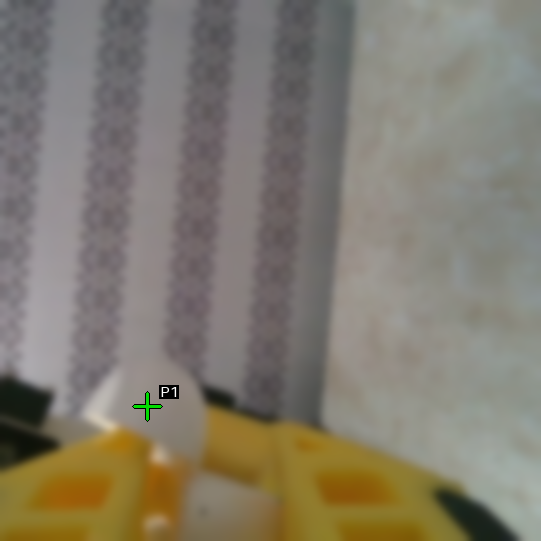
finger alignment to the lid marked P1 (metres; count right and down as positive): -0.012, -0.016
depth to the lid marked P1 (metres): 0.080
